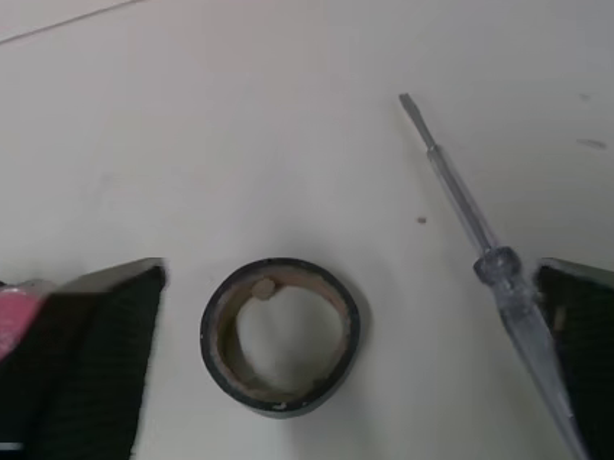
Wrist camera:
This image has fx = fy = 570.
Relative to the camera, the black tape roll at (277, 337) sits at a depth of one hundred sixty-two millimetres.
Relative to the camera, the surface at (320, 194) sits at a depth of one hundred eighty-two millimetres.
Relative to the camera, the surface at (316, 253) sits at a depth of one hundred seventy-three millimetres.
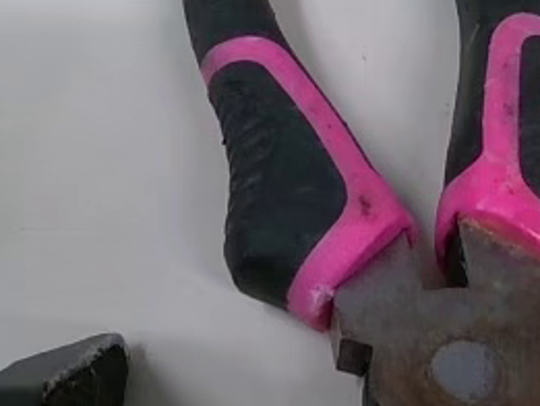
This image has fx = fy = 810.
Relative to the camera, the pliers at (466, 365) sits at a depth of eighty-seven millimetres.
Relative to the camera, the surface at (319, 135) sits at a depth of one hundred four millimetres.
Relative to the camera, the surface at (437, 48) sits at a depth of one hundred thirty-four millimetres.
